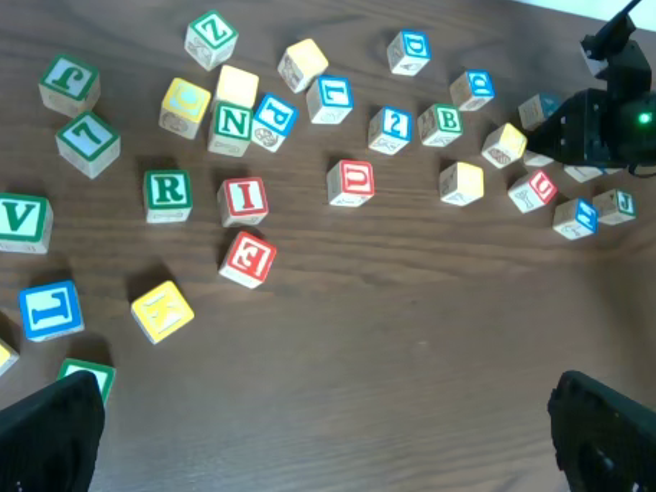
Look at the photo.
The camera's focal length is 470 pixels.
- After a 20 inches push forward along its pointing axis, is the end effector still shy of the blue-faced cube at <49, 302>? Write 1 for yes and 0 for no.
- 0
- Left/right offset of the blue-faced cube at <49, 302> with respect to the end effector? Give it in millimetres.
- left: 166 millimetres
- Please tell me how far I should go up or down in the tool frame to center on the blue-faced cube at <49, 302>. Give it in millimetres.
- down: 91 millimetres
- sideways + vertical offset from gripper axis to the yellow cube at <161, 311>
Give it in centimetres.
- left: 10.6 centimetres, then down: 10.9 centimetres
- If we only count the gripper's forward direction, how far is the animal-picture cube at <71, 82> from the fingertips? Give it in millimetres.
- approx. 267 millimetres
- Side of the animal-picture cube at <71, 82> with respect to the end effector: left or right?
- left
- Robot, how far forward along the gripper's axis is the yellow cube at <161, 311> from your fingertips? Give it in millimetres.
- approx. 182 millimetres
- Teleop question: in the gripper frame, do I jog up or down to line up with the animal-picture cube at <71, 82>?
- up
